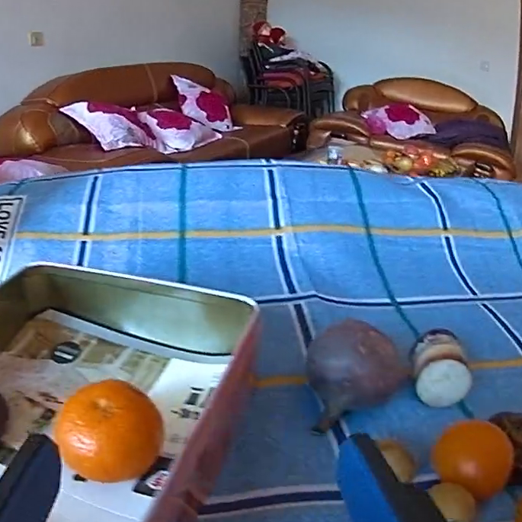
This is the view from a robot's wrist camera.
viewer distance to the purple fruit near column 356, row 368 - 20.5cm
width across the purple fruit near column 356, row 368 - 4.4cm
